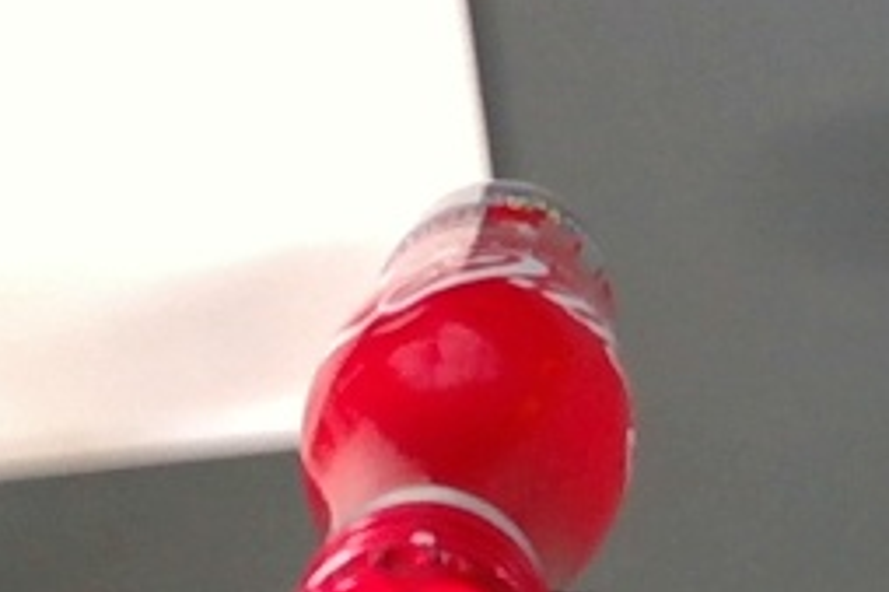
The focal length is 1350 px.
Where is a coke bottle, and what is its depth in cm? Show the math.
Location: (470, 401)
Endpoints: (303, 436), (594, 549)
Span in pixels = √((594 - 303)² + (549 - 436)²) = 312 px
True span ≈ 4.5 cm
Depth = focal length · true span / span in pixels = 1350 · 4.5 / 312 = 19.5 cm
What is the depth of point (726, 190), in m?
0.500
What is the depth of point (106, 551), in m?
0.544
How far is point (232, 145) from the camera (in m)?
0.502
